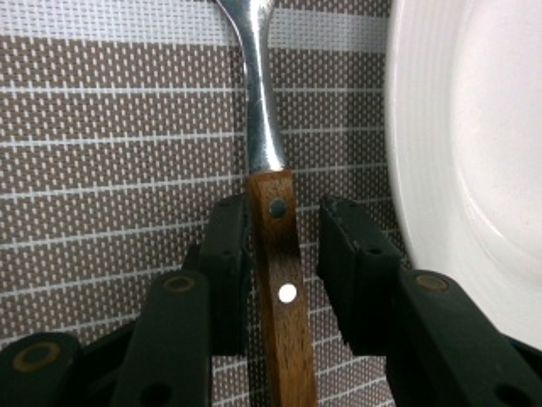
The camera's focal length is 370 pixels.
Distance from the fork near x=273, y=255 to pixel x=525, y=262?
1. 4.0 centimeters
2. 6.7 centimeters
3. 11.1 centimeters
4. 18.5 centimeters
3. 11.1 centimeters
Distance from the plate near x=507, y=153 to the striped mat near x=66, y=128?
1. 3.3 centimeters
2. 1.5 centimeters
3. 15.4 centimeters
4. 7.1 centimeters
3. 15.4 centimeters
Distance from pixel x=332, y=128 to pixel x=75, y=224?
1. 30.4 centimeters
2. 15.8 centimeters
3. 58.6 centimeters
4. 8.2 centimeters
4. 8.2 centimeters
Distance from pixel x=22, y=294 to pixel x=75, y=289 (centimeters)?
1.2 centimeters
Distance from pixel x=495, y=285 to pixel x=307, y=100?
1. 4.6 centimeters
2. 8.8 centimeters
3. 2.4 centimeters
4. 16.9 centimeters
2. 8.8 centimeters
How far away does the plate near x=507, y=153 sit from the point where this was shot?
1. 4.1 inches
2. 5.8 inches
2. 5.8 inches
